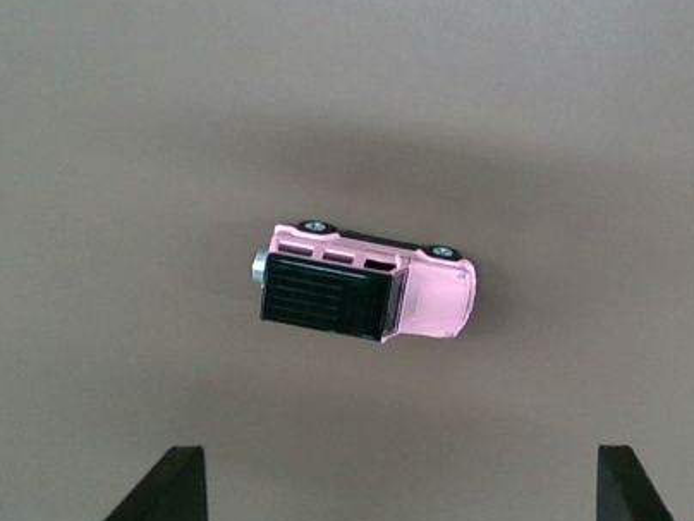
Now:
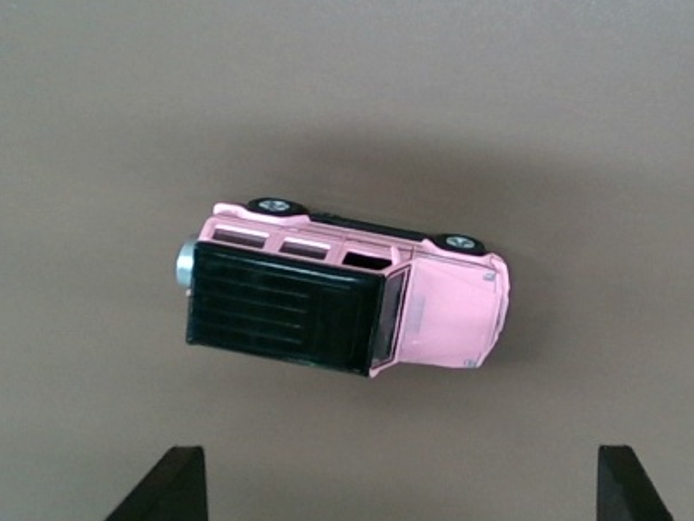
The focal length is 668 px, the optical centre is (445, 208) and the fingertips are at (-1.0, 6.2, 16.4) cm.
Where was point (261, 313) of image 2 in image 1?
[311, 299]
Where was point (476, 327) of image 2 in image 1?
[453, 309]
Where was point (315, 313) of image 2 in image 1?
[346, 300]
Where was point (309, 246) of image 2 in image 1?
[341, 255]
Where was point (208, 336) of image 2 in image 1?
[275, 314]
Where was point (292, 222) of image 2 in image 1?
[329, 238]
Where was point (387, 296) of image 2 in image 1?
[393, 289]
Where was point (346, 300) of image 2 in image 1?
[366, 291]
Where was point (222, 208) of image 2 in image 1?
[280, 229]
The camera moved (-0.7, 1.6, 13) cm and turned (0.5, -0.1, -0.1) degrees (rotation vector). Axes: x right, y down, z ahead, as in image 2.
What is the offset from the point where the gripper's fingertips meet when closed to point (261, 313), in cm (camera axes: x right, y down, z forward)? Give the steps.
In image 1: (311, 299)
Lens distortion: small
Corrected for the turn = (311, 299) rotated by (-0.5, 0.1, 0.1) degrees = (312, 305)
Disparity in x = 312 - 261 = 51 px
Pixels from centre = 312 - 445 = -133 px
Depth = (focal length * move right - pixels from centre * move ahead) / disparity = (668 * (-0.7) - (-133) * 13) / 51 = (-467.6 - (-1729)) / 51 = 1261.4 / 51 = 24.7 cm
Right of the camera = (x - centre x) * depth / focal length = (261 - 445) * 24.7 / 668 = -6.8 cm
Down from the camera = (y - centre y) * depth / focal length = (313 - 208) * 24.7 / 668 = 3.9 cm
From the fingertips = (right, down, depth) - fingertips = (-6.8, 3.9, 24.7) - (-1.0, 6.2, 16.4) = (-5.8, -2.3, 8.3) cm
Would the fingertips close on that exact spot? no
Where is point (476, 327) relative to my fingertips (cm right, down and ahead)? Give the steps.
In image 1: (453, 309)
Lens distortion: small
Corrected for the turn = (453, 309) rotated by (-0.5, 0.1, 0.1) degrees = (454, 315)
Disparity in x = 454 - 476 = -22 px
Pixels from centre = 454 - 445 = 9 px
Depth = (focal length * move right - pixels from centre * move ahead) / disparity = (668 * (-0.7) - 9 * 13) / (-22) = (-467.6 - 117) / (-22) = -584.6 / (-22) = 26.6 cm
Right of the camera = (x - centre x) * depth / focal length = (476 - 445) * 26.6 / 668 = 1.2 cm
Down from the camera = (y - centre y) * depth / focal length = (327 - 208) * 26.6 / 668 = 4.7 cm
From the fingertips = (right, down, depth) - fingertips = (1.2, 4.7, 26.6) - (-1.0, 6.2, 16.4) = (2.2, -1.5, 10.2) cm
Would the fingertips close on that exact spot? no
